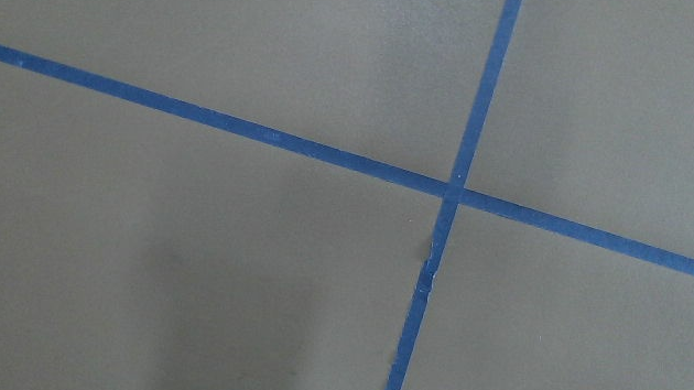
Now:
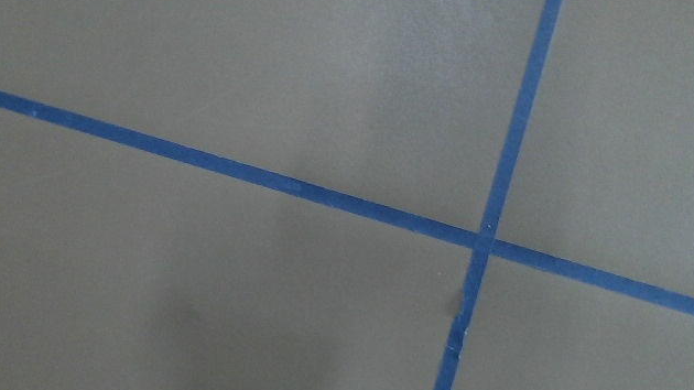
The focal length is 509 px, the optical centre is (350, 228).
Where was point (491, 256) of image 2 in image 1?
[460, 204]
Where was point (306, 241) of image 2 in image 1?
[285, 189]
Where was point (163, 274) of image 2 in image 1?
[147, 219]
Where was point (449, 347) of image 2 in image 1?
[419, 289]
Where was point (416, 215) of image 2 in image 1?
[390, 165]
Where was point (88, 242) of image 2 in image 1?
[75, 188]
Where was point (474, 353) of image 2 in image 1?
[442, 295]
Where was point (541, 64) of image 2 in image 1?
[512, 21]
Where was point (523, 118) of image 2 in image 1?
[494, 73]
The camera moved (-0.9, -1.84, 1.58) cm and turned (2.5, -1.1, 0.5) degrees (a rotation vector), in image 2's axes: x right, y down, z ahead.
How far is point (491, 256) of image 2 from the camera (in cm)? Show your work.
Match in image 1: (460, 204)
Lens distortion: small
Without the rotation = (460, 204) rotated by (-2.5, 1.1, -0.5) degrees = (470, 225)
Disparity in y = 225 − 256 = -31 px
Pixels from centre = 225 − 228 = -3 px
Depth = (focal length × move down − pixels from centre × move ahead) ÷ disparity = (509 × (-1.84) − (-3) × 1.58) ÷ (-31) = (-936.56 − (-4.74)) ÷ (-31) = -931.82 ÷ (-31) = 30.1 cm
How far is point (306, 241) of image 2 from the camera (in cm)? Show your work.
Match in image 1: (285, 189)
Lens distortion: small
Without the rotation = (285, 189) rotated by (-2.5, 1.1, -0.5) degrees = (295, 212)
Disparity in y = 212 − 241 = -29 px
Pixels from centre = 212 − 228 = -16 px
Depth = (focal length × move down − pixels from centre × move ahead) ÷ disparity = (509 × (-1.84) − (-16) × 1.58) ÷ (-29) = (-936.56 − (-25.28)) ÷ (-29) = -911.28 ÷ (-29) = 31.4 cm
